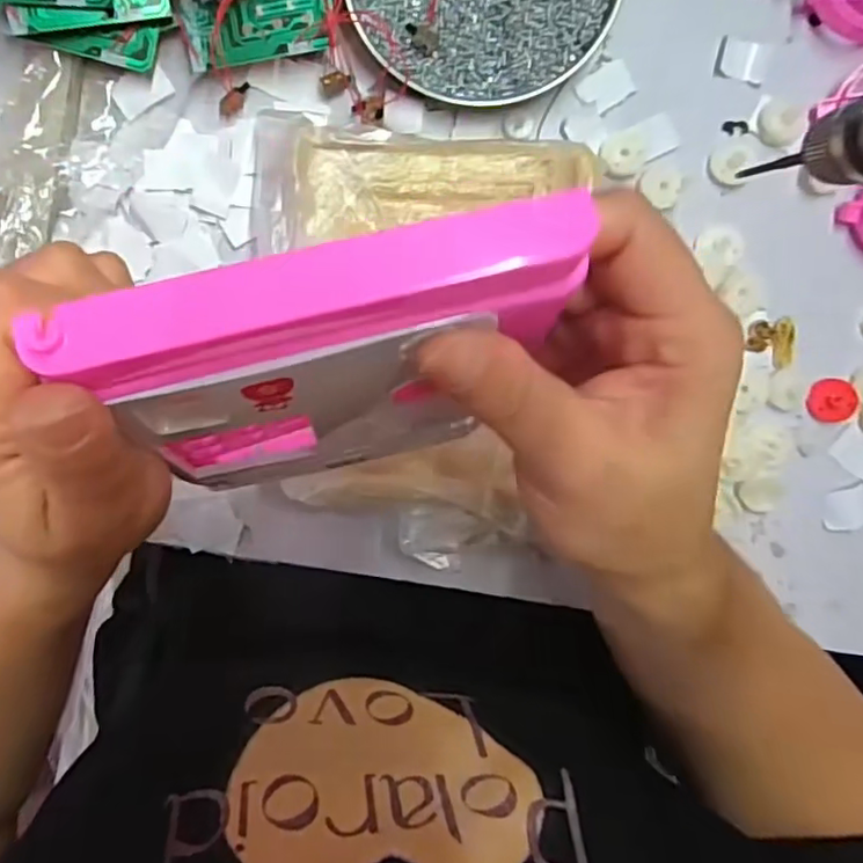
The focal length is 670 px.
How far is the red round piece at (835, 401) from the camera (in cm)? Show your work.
Edges: (804, 401), (860, 401)
Actual span ~ 2.9 cm
Apparent span = 860 - 804 = 56 px
Distance = focal length * actual span / apparent span = 670 * 2.9 / 56 = 34.7 cm
